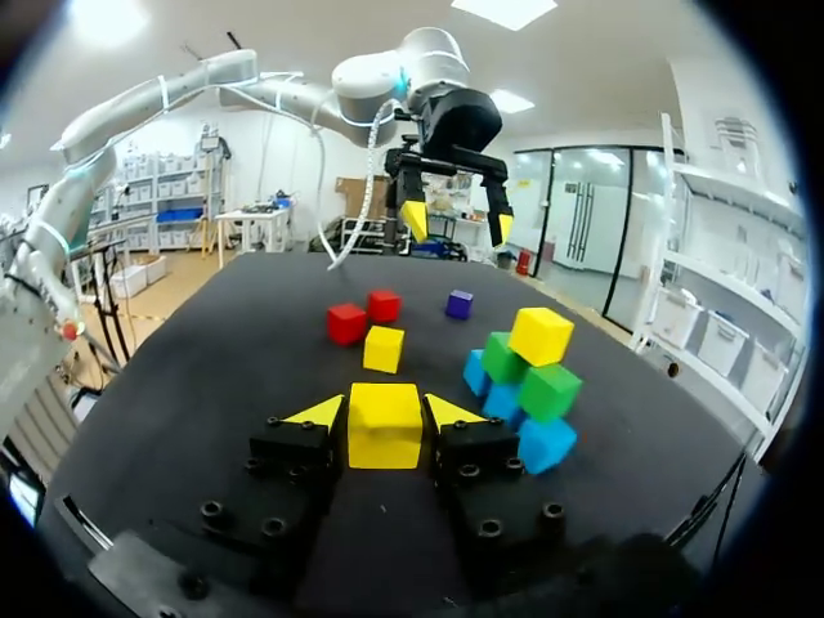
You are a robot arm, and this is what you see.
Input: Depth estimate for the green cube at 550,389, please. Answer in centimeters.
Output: Looks like 13.9cm.
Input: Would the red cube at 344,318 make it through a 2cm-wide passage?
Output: No.
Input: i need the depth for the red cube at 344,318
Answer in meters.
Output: Maybe 0.265m.
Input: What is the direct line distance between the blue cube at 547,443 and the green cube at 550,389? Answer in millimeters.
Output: My estimate is 35mm.
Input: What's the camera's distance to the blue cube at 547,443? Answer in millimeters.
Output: Close to 130mm.
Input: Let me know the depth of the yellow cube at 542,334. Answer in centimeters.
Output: Approximately 15.1cm.
